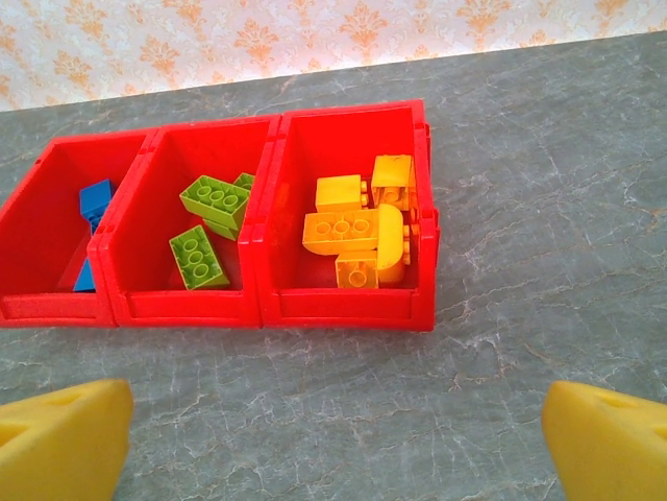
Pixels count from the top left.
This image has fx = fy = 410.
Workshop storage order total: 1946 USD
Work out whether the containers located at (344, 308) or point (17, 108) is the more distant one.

point (17, 108)

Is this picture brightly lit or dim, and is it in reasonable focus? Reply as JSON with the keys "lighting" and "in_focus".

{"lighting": "bright", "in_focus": true}

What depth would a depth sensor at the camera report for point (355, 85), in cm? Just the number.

49.9

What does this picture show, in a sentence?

It shows toy building bricks sorted by colour into three joined-up red bins, with a yellow gripper's fingers in the foreground.

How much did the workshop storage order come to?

The workshop storage order came to 1946 USD.

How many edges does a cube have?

A cube has 12 edges.

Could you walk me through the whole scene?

Three red open bins sit side by side on a grey, marbled surface, holding blue, green and yellow-orange toy bricks respectively. Behind them is a pale wall or backdrop with an orange floral pattern. Two yellow gripper fingers reach in from the bottom corners.

